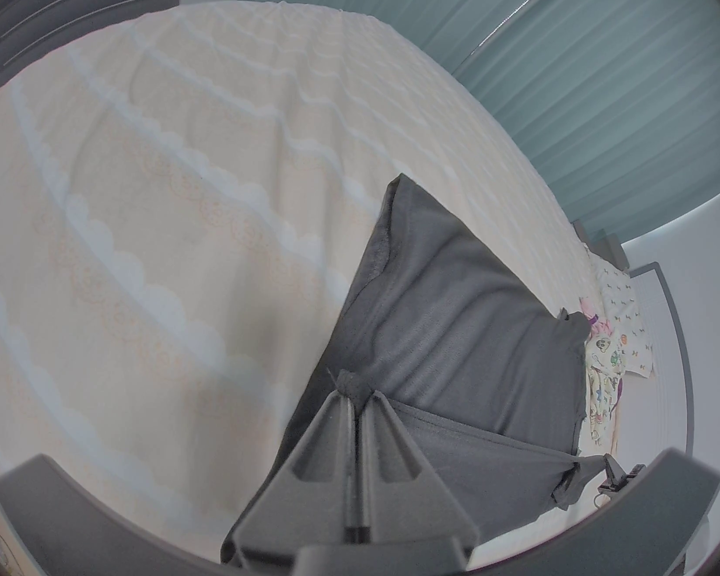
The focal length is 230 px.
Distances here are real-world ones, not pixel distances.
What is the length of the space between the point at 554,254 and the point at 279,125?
670 millimetres

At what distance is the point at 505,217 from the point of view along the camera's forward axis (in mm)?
341

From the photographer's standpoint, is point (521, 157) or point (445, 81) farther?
point (521, 157)

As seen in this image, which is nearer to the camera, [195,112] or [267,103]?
[195,112]

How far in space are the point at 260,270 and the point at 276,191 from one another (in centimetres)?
5.7

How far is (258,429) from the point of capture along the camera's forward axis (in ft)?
0.317

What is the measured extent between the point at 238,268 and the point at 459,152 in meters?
0.387

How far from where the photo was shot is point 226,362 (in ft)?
0.324

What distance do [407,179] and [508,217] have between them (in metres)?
0.275

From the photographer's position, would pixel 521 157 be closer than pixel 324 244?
No

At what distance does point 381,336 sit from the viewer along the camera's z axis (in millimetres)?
145

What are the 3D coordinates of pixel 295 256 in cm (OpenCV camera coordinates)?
(-3.9, -1.9, 13.4)

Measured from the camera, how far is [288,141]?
0.156 metres

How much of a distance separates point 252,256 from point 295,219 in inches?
1.50

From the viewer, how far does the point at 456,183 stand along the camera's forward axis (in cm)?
27.5

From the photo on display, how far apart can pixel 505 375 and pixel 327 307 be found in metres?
0.200

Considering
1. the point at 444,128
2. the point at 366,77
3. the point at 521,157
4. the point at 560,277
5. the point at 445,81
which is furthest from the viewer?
the point at 521,157

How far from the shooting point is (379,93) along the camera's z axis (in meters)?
0.272

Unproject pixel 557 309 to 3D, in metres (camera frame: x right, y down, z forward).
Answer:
(0.398, 0.048, 0.371)

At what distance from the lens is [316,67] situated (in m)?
0.220

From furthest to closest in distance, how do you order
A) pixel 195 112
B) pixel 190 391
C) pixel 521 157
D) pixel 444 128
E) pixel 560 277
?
pixel 521 157 > pixel 560 277 > pixel 444 128 > pixel 195 112 > pixel 190 391

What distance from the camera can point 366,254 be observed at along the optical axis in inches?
6.35

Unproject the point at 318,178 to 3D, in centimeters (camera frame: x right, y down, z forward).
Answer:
(-3.1, -8.2, 15.8)
